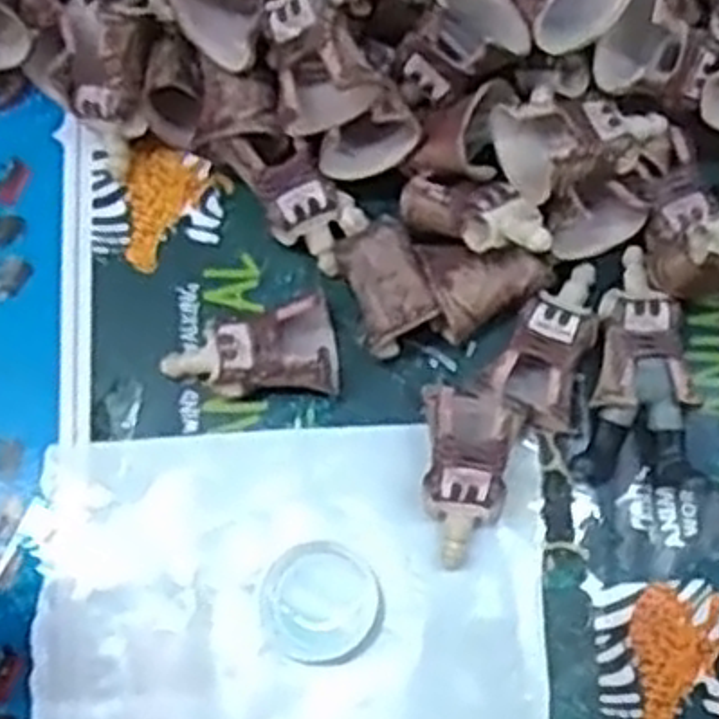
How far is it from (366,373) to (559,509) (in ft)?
0.228

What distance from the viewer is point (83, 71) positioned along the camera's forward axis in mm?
350

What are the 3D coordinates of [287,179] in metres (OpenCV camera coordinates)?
(-0.020, -0.051, 0.338)

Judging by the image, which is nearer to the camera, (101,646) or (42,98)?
(101,646)

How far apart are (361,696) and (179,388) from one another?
0.103m

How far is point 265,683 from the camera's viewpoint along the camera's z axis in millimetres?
316

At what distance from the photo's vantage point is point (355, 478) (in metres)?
0.327

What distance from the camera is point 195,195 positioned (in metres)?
0.362

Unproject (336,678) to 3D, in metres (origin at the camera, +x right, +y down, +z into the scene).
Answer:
(-0.006, 0.087, 0.315)

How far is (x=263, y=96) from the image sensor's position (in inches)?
13.01

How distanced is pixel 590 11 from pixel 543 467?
12.6cm

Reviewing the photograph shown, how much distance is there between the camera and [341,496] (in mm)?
325

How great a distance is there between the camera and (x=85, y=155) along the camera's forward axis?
367mm

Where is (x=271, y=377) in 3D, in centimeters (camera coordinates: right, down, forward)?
(-2.4, 0.5, 33.0)

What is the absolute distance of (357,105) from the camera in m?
0.321

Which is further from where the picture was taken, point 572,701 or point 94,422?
point 94,422

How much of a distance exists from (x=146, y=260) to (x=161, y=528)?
0.081m

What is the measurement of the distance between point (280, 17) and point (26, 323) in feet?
0.385

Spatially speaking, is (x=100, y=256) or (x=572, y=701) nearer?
(x=572, y=701)

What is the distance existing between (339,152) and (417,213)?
0.093ft

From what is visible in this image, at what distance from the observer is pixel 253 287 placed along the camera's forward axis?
35.2cm
